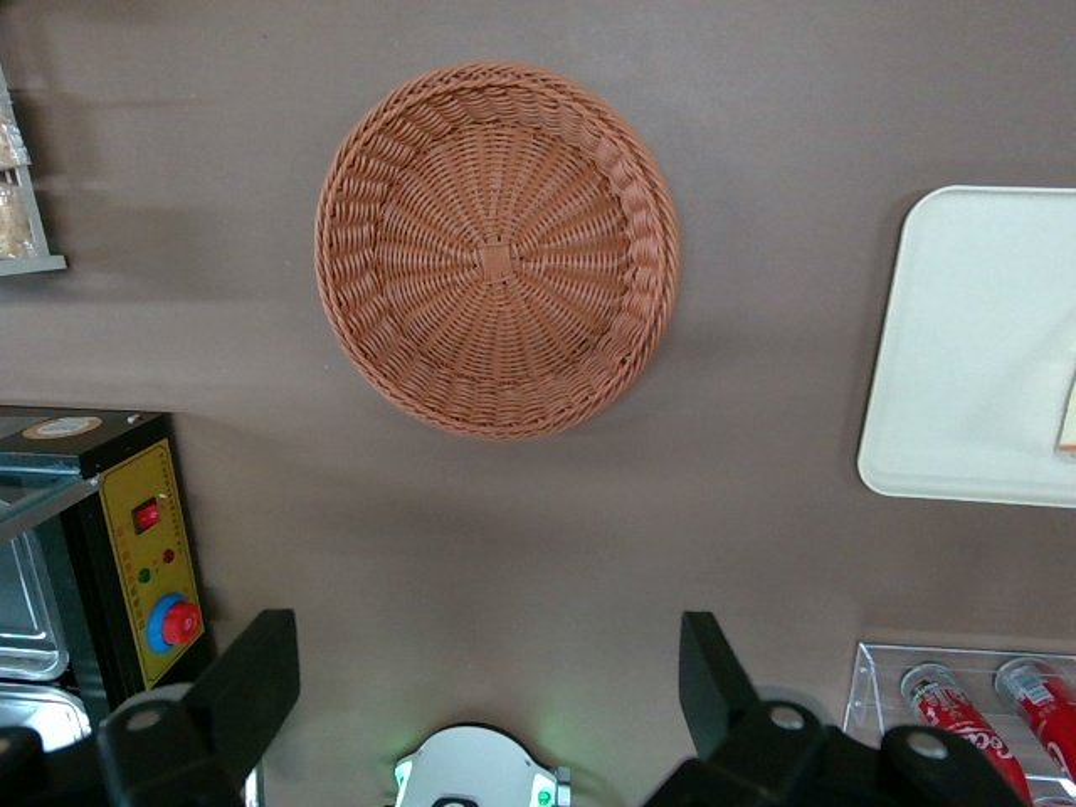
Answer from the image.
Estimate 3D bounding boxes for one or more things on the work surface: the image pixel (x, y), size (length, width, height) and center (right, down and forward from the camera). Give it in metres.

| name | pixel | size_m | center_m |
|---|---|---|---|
| round wicker basket | [498, 247] | [0.283, 0.281, 0.061] | [-0.033, -0.116, 0.542] |

